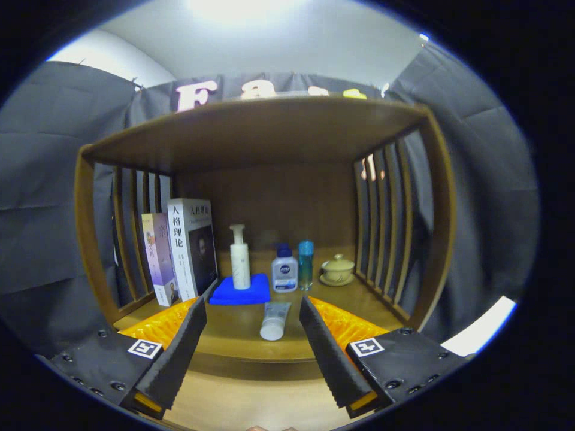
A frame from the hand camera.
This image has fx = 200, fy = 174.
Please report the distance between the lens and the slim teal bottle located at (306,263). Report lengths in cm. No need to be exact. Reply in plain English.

In this image, the depth of the slim teal bottle located at (306,263) is roughly 45 cm.

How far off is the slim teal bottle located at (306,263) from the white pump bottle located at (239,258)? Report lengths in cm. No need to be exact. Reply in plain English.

Measured point to point, the white pump bottle located at (239,258) and the slim teal bottle located at (306,263) are 16 cm apart.

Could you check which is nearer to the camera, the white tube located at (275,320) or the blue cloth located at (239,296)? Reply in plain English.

The white tube located at (275,320) and the blue cloth located at (239,296) differ in depth, and the closer of them is the white tube.

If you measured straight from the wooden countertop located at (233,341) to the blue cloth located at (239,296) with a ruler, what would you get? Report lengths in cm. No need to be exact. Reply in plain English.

The blue cloth located at (239,296) lies at a distance from the wooden countertop located at (233,341) of about 14 cm.

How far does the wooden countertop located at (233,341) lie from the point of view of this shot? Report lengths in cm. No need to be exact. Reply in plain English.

The distance from the camera to the wooden countertop located at (233,341) is 25 cm.

